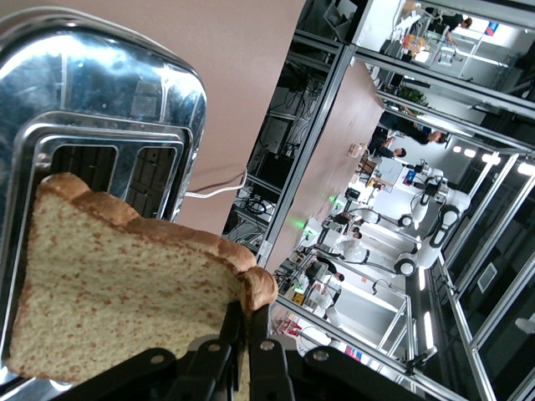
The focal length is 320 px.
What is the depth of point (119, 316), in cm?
14.9
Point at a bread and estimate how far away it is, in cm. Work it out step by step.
Position in the image: (126, 292)
Edges: (26, 271), (256, 310)
Size in pixels = √((256 − 26)² + (310 − 271)²) = 233 px
Physical size ≈ 10.6 cm
Distance from the camera = focal length × physical size ÷ size in pixels = 320 × 10.6 ÷ 233 = 14.6 cm
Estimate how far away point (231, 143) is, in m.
0.681
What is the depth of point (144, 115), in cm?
17.9
